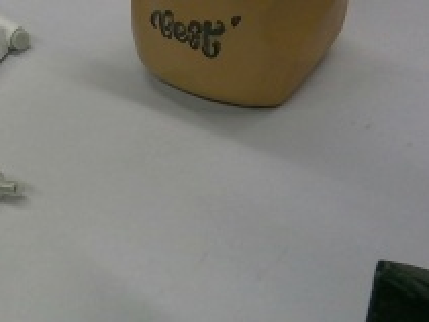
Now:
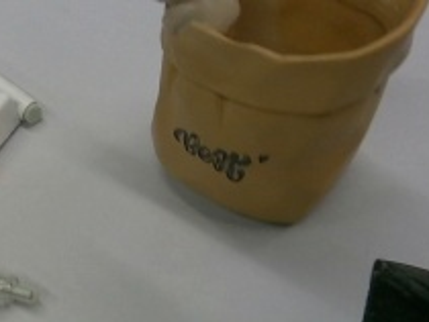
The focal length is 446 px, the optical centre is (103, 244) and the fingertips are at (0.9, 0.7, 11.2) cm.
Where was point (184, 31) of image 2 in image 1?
out of view
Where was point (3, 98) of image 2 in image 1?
out of view
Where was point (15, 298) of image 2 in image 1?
[1, 193]
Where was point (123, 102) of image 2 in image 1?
[108, 23]
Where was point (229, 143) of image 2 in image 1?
[201, 12]
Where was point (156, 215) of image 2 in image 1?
[140, 113]
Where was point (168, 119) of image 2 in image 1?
[145, 7]
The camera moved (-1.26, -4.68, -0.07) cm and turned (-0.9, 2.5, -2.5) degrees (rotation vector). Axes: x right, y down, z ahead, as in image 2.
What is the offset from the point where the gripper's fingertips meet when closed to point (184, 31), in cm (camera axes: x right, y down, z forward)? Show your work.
Match in image 1: out of view, so can't triangulate
Estimated depth ~ 13.9 cm
Right of the camera = (x - centre x) * depth / focal length = (184 - 103) * 13.9 / 446 = 2.5 cm
Down from the camera = (y - centre y) * depth / focal length = (31 - 244) * 13.9 / 446 = -6.6 cm
Offset = (right, down, depth) - fingertips = (2.5, -6.6, 13.9) - (0.9, 0.7, 11.2) = (1.6, -7.3, 2.7) cm
Would closing now pinch that exact spot? no
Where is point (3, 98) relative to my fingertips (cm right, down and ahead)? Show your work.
Match in image 1: out of view, so can't triangulate
Estimated depth ~ 22.5 cm
Right of the camera = (x - centre x) * depth / focal length = (3 - 103) * 22.5 / 446 = -5.0 cm
Down from the camera = (y - centre y) * depth / focal length = (98 - 244) * 22.5 / 446 = -7.4 cm
Offset = (right, down, depth) - fingertips = (-5.0, -7.4, 22.5) - (0.9, 0.7, 11.2) = (-5.9, -8.1, 11.3) cm
Would closing now pinch that exact spot? no
